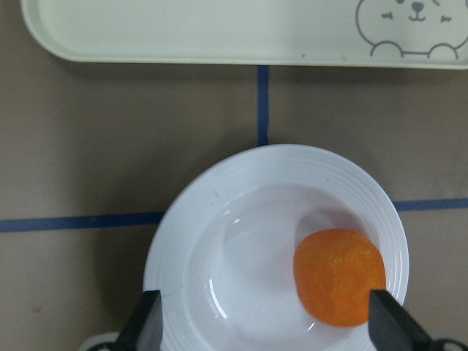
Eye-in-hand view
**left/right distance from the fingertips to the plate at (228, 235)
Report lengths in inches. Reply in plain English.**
With respect to the gripper tips, the lateral displacement of the plate at (228, 235) is 0.8 in left.

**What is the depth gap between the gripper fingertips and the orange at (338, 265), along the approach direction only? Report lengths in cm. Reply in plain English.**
The forward offset of the orange at (338, 265) from the gripper's fingertips along the approach axis is 8.7 cm.

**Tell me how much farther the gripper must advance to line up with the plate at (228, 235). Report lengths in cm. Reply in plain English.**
In the pointing direction, the distance still to close between the jaws and the plate at (228, 235) is 12.3 cm.

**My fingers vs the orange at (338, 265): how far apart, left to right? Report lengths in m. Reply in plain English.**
Measured left/right from the fingertips, the orange at (338, 265) sits 0.062 m right.

